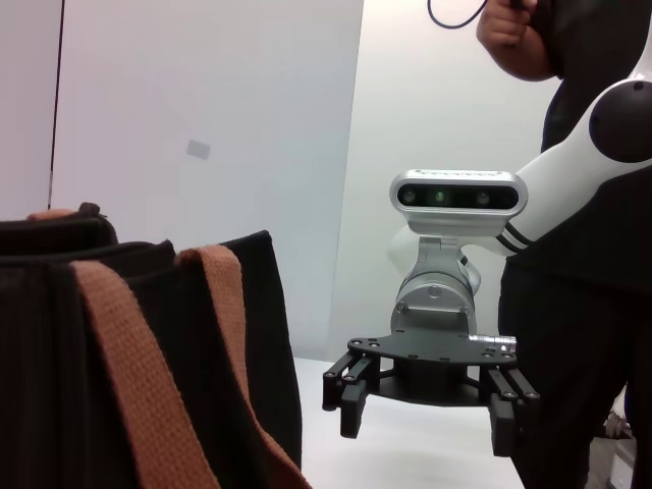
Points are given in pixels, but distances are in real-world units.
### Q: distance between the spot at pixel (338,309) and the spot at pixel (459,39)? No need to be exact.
85 cm

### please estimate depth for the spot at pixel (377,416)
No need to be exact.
64 cm

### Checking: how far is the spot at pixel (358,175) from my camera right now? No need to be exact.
183 cm

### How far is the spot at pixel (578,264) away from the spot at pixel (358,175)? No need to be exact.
100 cm

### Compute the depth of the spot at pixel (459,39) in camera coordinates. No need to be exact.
176 cm

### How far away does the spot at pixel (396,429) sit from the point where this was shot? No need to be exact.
61 cm

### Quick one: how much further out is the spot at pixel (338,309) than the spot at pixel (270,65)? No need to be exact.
106 cm

